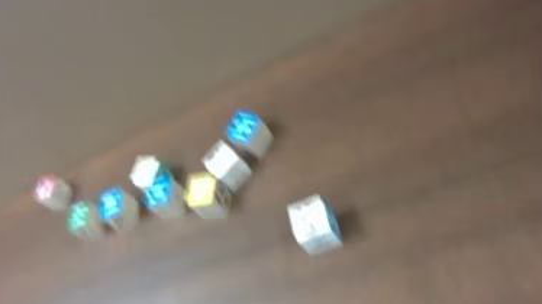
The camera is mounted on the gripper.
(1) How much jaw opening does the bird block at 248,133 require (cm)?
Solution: 5 centimetres
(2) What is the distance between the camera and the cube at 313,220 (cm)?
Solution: 39 centimetres
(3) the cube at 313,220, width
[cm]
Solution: 4 centimetres
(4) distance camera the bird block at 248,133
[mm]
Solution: 477 millimetres
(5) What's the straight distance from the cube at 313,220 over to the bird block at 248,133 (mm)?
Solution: 131 millimetres
